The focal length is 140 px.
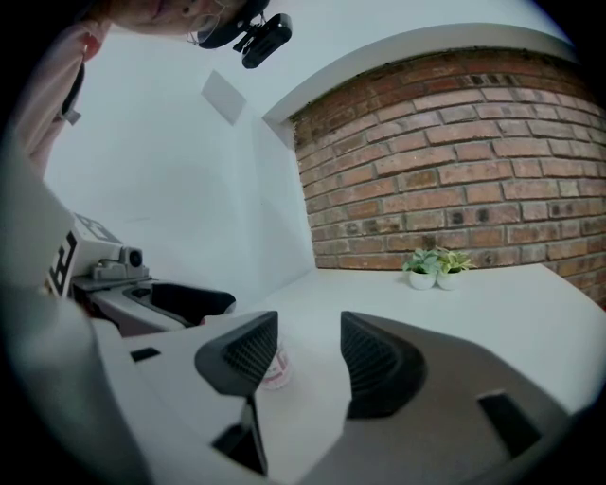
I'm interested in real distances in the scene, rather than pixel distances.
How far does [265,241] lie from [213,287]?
25.3 cm

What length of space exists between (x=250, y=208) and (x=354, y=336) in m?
0.506

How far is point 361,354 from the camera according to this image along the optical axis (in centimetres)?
7.7

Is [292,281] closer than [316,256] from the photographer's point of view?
Yes

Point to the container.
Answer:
(275, 367)

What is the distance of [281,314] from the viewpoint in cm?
31.6

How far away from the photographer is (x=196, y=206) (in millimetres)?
417

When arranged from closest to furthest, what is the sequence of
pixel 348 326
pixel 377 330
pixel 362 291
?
pixel 377 330 < pixel 348 326 < pixel 362 291

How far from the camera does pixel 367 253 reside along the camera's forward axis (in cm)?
45.8

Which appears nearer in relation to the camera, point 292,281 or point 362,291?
point 362,291

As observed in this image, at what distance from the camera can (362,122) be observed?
38.0 cm

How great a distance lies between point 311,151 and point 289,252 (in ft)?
1.367

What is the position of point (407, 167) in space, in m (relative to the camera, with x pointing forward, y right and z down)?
(0.335, 0.290, -0.214)

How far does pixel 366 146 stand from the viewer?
0.394 meters

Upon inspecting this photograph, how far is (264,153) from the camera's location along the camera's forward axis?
473mm

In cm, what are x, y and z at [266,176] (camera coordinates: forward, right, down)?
(47.5, -14.5, -23.1)

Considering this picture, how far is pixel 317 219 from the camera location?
1.852 ft

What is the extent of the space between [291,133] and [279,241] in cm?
49.6
